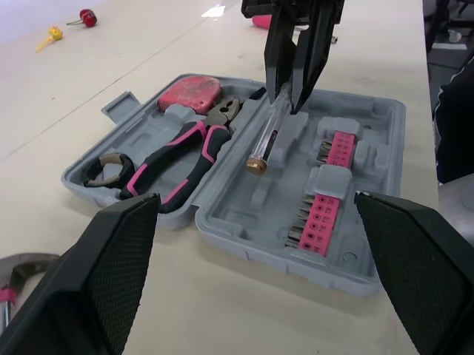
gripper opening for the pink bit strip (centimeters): 1.6
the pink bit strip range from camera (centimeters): 18.3
